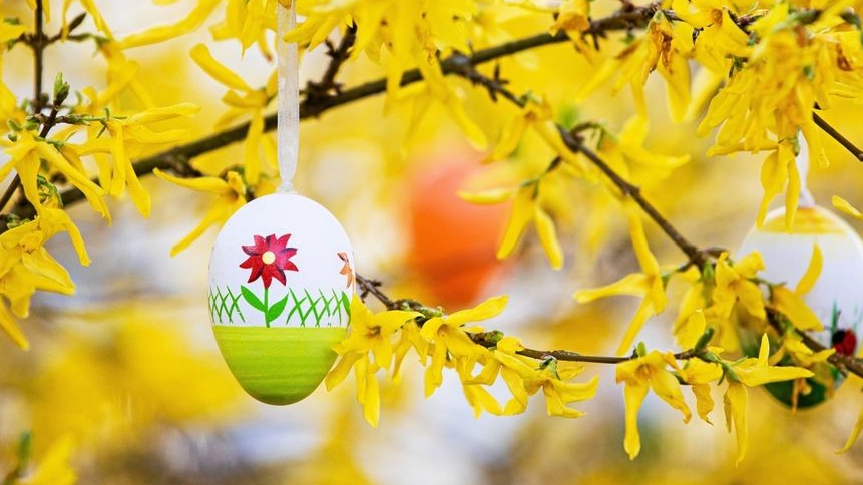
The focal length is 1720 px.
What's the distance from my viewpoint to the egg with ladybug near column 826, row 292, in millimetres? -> Around 522 millimetres.
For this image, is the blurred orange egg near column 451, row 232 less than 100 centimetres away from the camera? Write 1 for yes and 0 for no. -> 1
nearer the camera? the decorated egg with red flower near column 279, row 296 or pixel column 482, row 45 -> The decorated egg with red flower near column 279, row 296 sits closer.
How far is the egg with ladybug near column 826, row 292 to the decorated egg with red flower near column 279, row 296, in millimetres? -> ~174 millimetres
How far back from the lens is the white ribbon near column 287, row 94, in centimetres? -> I'd say 46.5 centimetres.
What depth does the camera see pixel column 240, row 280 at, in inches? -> Its depth is about 17.8 inches.
